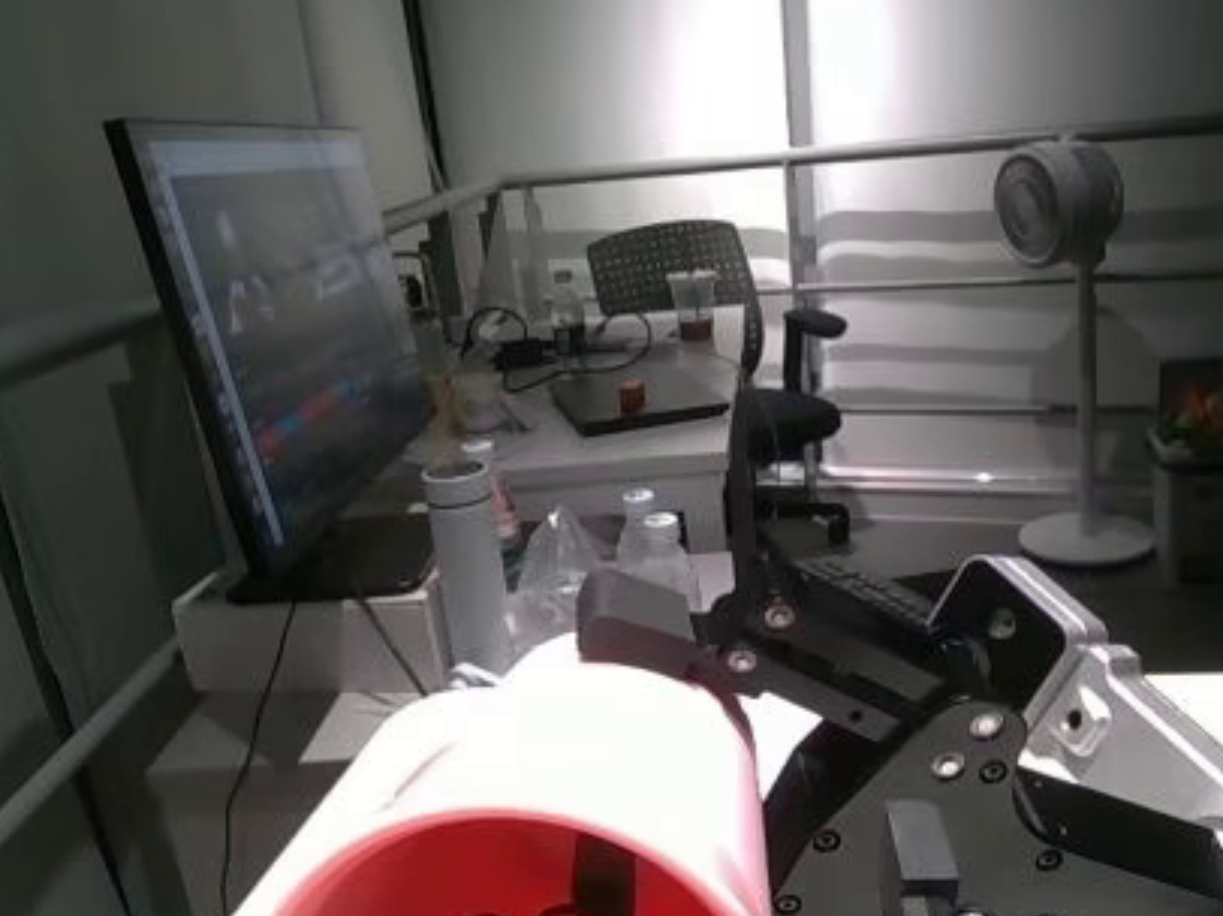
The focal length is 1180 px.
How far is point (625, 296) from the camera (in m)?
3.029
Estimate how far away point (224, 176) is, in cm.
104.1
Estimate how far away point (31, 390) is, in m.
1.363
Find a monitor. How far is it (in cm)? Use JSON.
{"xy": [269, 254], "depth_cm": 110.3}
